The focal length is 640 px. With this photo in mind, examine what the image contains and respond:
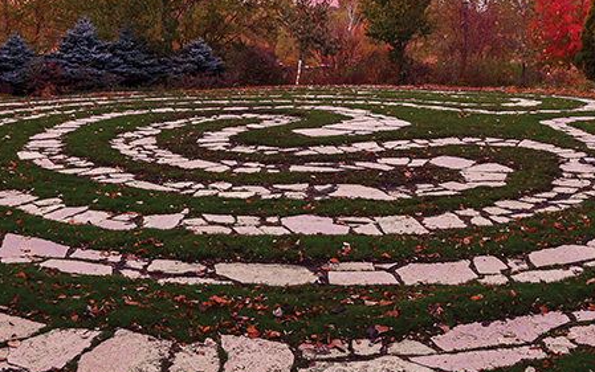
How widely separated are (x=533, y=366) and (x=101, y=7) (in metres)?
19.0

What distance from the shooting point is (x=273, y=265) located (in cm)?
391

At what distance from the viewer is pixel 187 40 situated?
19348 mm

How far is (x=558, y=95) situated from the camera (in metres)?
14.4

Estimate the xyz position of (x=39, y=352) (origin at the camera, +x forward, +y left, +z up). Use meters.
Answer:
(2.83, 1.13, -0.72)

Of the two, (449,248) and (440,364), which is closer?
(440,364)

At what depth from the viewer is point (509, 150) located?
24.3 ft

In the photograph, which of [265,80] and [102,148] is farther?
[265,80]

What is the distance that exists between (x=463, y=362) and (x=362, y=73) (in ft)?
55.1

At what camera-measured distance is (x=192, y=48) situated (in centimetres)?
1770

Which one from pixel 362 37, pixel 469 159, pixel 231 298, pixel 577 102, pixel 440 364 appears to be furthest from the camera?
pixel 362 37

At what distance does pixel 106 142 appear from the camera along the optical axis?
25.4 feet

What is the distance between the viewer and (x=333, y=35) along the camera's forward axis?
20.3 m

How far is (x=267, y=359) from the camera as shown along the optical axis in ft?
9.24

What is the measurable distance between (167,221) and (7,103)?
31.5ft

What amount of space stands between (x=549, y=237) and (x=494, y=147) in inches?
131

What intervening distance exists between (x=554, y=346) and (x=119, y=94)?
13210mm

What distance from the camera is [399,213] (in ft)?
16.1

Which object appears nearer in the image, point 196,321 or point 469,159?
point 196,321

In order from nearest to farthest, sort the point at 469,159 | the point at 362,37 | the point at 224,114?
the point at 469,159 → the point at 224,114 → the point at 362,37

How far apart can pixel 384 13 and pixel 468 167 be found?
1271cm

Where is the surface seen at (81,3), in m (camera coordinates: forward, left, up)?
(20.76, 7.24, 6.14)

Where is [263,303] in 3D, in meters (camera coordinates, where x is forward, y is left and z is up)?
(3.36, 0.18, -0.60)
